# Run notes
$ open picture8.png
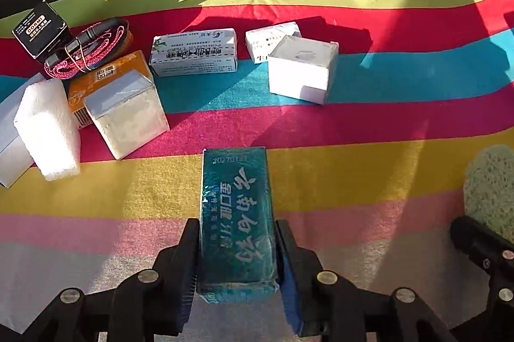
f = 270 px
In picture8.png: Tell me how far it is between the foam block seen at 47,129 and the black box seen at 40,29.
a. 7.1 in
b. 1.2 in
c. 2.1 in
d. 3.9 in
d

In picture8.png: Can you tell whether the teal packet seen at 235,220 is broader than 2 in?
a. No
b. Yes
a

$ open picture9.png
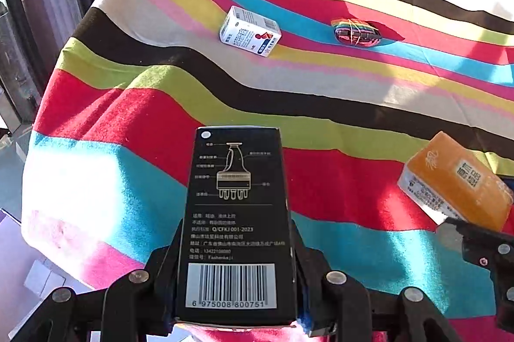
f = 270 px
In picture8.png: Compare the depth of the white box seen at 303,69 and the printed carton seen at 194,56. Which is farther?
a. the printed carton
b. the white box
a

